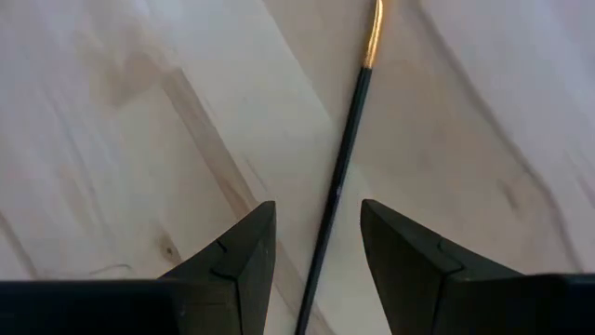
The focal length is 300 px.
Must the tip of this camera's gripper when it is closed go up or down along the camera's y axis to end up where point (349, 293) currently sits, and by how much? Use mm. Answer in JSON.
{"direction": "down", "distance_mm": 35}

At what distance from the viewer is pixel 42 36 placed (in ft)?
0.45

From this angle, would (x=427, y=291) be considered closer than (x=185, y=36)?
Yes

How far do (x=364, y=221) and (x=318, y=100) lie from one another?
0.05 m

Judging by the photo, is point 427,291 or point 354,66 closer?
point 427,291

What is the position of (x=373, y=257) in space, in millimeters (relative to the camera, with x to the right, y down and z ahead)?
(27, 31, 105)

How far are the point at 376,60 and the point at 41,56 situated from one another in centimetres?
15.1

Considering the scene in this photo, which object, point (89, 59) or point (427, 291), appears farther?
point (89, 59)

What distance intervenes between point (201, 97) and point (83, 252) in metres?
0.10

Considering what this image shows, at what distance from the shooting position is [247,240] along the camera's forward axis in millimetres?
76

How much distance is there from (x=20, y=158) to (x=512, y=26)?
0.727 ft

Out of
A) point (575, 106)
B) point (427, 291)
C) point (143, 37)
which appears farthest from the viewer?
point (143, 37)

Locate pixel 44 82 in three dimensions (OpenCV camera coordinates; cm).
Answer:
(-11.8, -4.0, 14.0)

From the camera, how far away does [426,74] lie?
0.384 feet

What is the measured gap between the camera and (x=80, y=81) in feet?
0.45

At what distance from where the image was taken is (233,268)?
63 mm

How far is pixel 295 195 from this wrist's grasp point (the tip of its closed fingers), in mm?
23

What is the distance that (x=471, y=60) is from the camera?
0.11 metres

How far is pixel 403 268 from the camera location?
0.267 ft

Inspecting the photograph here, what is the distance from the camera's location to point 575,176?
4.42 inches

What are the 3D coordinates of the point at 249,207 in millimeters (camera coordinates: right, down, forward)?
(-20, 17, 131)

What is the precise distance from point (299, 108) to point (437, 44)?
58 mm

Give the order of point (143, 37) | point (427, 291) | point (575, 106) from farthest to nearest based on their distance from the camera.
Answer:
1. point (143, 37)
2. point (575, 106)
3. point (427, 291)

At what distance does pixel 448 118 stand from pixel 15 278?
21.6 centimetres

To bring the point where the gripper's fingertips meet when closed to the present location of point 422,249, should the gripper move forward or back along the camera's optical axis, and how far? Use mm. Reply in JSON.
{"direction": "back", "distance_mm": 37}

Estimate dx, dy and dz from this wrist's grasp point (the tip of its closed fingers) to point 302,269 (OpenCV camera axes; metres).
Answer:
(-0.008, 0.025, 0.021)

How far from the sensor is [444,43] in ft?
0.38
